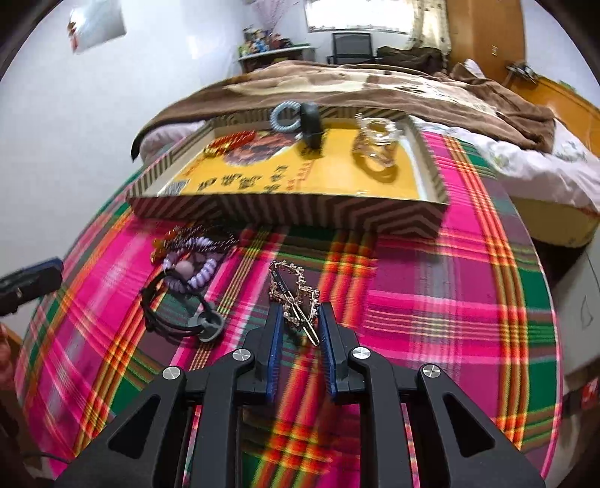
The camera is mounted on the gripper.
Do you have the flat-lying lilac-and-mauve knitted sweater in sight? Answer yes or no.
No

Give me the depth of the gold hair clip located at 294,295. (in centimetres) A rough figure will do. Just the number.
13

